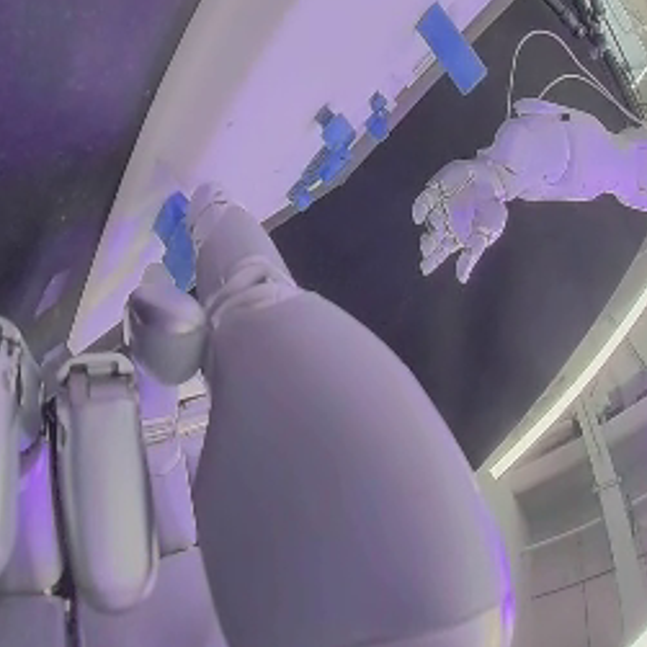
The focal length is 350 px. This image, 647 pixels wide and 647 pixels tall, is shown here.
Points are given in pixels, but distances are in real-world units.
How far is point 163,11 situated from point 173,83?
0.018 metres

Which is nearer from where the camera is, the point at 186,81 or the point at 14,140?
the point at 14,140

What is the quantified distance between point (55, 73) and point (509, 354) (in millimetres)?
1469

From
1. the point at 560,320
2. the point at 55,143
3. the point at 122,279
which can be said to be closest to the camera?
the point at 55,143

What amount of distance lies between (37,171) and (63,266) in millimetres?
47

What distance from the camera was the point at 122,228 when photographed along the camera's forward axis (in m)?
0.109

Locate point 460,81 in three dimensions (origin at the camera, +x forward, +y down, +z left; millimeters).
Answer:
(153, -95, -71)

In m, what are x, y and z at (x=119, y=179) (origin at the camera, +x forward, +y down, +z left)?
(0.093, -0.037, 0.063)

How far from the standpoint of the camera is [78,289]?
0.118 m

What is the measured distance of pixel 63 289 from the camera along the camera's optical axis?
4.23 inches

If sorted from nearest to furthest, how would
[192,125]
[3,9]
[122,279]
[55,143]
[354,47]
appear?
[3,9]
[55,143]
[192,125]
[354,47]
[122,279]

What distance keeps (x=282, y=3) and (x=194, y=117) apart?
3.2 cm

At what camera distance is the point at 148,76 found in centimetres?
7.0

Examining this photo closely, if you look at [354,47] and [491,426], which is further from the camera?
[491,426]

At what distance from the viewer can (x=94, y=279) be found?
12.0 cm

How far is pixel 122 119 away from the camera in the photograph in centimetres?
7.4

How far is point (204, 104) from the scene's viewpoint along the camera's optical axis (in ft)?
0.256

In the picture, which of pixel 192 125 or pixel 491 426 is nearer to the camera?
pixel 192 125

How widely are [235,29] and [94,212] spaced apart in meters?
0.064

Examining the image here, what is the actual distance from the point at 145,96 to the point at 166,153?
0.57 inches

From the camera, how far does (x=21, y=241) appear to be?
0.069m

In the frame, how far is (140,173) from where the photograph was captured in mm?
93

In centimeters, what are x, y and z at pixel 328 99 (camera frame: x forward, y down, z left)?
(14.0, -7.7, -0.4)
